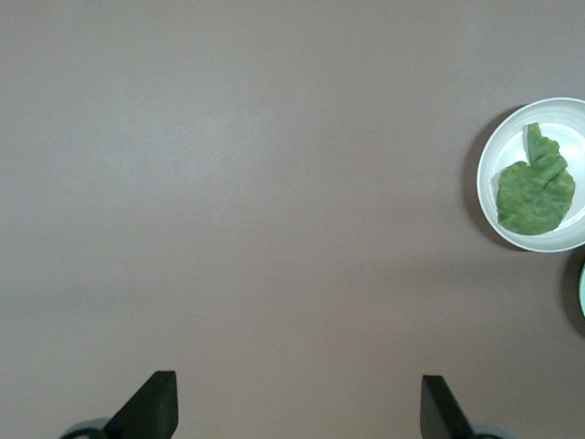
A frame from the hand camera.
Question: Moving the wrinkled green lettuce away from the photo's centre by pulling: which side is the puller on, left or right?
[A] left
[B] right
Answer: [B]

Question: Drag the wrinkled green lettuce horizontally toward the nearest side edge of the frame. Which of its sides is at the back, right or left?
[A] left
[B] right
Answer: [A]

